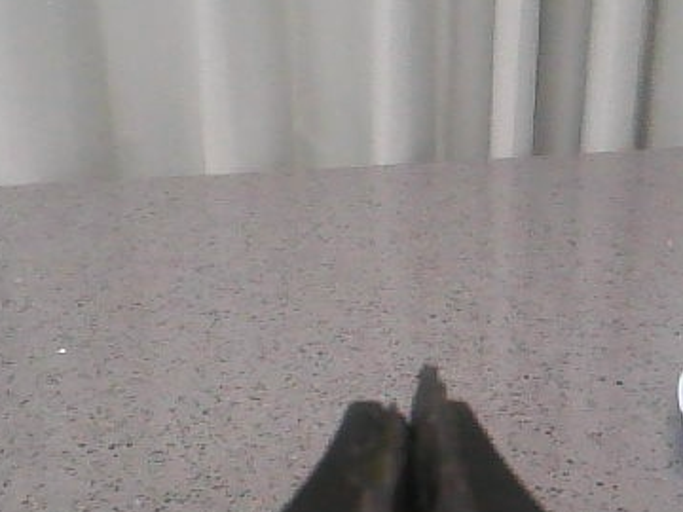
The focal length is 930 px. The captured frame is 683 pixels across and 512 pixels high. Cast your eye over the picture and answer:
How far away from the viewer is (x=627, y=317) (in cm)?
50.8

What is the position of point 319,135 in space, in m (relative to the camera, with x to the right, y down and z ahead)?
(-0.018, -0.101, 0.785)

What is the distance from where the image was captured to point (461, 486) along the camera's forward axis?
0.09 metres

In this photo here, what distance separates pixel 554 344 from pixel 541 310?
40mm

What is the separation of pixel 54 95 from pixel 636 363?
495 millimetres

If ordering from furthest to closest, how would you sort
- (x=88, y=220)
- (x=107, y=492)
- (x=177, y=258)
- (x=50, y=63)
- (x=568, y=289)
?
(x=50, y=63) → (x=88, y=220) → (x=177, y=258) → (x=568, y=289) → (x=107, y=492)

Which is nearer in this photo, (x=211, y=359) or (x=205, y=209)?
(x=211, y=359)

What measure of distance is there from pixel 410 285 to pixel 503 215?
5.15 inches

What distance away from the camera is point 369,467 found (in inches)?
3.90

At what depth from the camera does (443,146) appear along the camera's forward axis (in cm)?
79.4

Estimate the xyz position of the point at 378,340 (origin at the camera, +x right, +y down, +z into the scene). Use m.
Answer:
(0.020, 0.045, 0.496)

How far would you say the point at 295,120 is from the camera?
0.78 metres

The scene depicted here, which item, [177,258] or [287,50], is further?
[287,50]

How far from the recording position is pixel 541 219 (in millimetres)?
648

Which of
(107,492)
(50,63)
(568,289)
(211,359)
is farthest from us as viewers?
(50,63)

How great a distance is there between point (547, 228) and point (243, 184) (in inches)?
9.59

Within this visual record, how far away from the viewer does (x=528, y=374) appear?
0.46 m

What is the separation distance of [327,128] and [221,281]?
25.1 cm

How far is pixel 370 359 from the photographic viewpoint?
1.568 ft

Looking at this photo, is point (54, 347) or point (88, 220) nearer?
point (54, 347)

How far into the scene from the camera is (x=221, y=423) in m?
0.43

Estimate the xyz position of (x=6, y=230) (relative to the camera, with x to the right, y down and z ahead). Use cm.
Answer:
(-22.9, -1.8, 66.3)

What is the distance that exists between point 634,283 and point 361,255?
0.17 m
